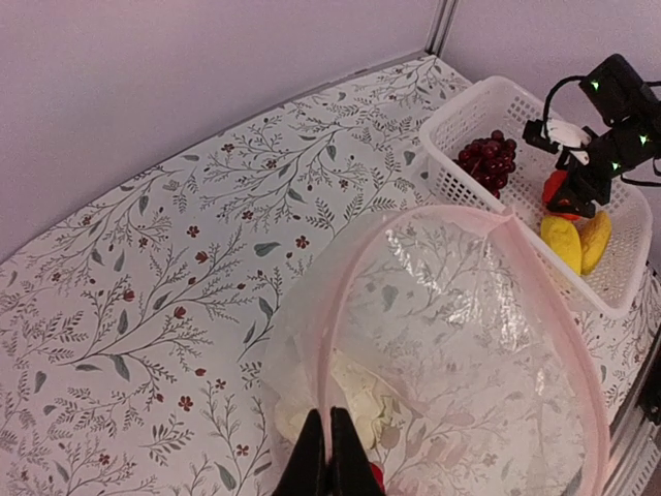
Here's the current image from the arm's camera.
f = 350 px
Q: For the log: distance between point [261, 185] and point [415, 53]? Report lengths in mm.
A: 488 mm
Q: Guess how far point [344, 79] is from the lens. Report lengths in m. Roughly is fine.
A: 0.60 m
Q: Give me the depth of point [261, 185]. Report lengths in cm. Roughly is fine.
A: 47 cm
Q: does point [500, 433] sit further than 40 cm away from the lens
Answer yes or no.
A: no
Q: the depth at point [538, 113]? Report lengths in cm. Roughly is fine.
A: 47 cm
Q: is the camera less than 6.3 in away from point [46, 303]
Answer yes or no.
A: no
